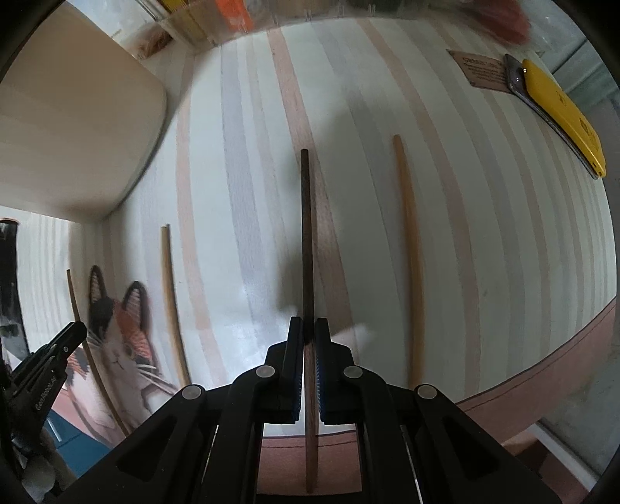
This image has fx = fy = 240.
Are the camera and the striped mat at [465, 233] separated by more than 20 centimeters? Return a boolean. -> False
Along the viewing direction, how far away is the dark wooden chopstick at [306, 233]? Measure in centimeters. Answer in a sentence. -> The dark wooden chopstick at [306, 233] sits 12.3 centimeters from the camera.
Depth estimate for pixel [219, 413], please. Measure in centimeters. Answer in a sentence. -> Relative to the camera, pixel [219, 413] sits at a depth of 6.3 centimeters.
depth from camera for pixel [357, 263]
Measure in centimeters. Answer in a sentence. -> From where the picture was taken, pixel [357, 263] is about 12.0 centimeters away.
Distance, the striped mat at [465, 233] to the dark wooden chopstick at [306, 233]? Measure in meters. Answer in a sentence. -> The direct distance between the striped mat at [465, 233] and the dark wooden chopstick at [306, 233] works out to 0.089 meters.
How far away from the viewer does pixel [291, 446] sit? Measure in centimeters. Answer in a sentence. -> Pixel [291, 446] is at a depth of 12.6 centimeters.
